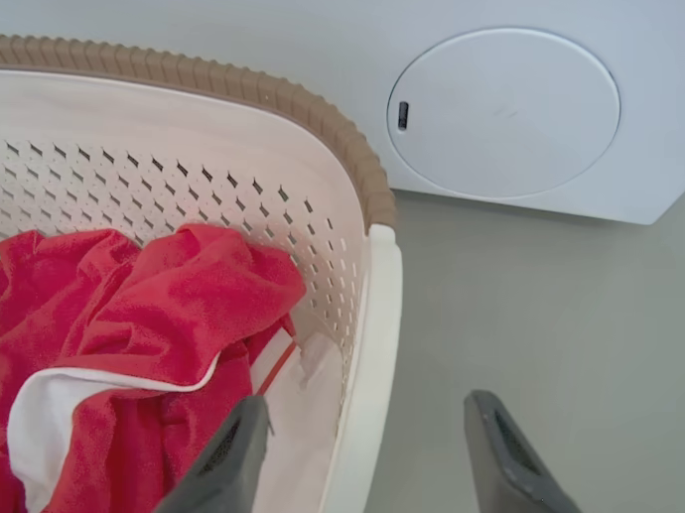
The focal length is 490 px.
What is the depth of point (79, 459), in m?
0.18
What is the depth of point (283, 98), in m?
0.17
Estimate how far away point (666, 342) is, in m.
0.27
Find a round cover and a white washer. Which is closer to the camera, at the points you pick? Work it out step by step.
Round cover: at (508, 117), depth ≈ 22.5 cm
White washer: at (666, 27), depth ≈ 16.8 cm
Compare the depths: 16.8 < 22.5
Closer: white washer
